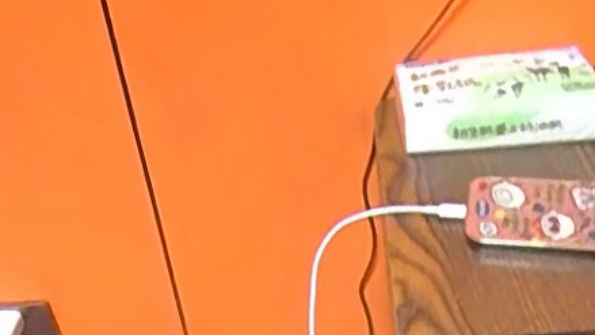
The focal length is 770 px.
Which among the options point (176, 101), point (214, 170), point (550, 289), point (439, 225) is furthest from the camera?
point (214, 170)

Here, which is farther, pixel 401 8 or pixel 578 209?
pixel 401 8

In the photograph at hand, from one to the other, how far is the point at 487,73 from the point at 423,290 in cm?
18.5

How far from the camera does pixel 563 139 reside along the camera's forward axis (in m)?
0.55

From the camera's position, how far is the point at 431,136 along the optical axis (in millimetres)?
550

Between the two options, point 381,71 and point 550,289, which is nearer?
point 550,289

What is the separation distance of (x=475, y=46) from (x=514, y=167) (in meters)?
0.11

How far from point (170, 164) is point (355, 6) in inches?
8.66

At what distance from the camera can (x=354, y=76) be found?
0.59m

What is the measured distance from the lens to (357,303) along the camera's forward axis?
743 millimetres

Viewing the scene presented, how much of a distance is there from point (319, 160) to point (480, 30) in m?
0.17

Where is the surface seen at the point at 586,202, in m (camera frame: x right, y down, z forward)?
(0.181, 0.022, 0.485)

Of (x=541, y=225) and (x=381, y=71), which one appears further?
(x=381, y=71)

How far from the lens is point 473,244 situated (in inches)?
18.81

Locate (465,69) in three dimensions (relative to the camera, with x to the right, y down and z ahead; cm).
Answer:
(12.3, -7.1, 56.7)

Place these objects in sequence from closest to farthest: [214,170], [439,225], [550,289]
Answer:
[550,289] → [439,225] → [214,170]

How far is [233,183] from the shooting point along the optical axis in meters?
0.67

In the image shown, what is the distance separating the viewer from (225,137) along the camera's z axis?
0.61m

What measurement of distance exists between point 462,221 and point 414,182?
68 millimetres

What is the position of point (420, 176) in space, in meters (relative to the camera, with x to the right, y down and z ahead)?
(0.089, 0.007, 0.556)

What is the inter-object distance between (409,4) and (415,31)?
0.03m

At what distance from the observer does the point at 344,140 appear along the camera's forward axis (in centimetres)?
65.5

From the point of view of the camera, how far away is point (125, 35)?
0.44 metres
